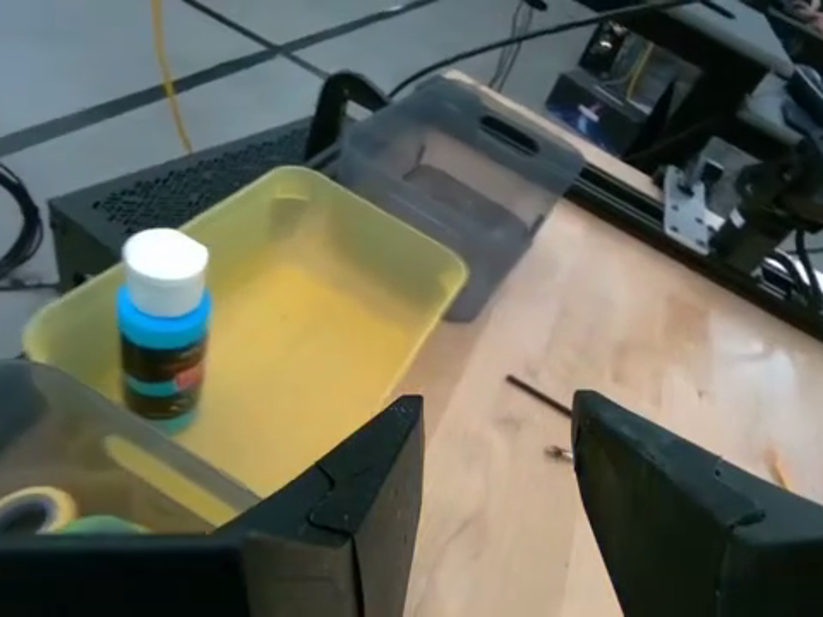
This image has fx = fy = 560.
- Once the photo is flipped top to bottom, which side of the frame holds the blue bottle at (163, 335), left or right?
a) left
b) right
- a
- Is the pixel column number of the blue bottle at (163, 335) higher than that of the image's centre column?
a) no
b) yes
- a
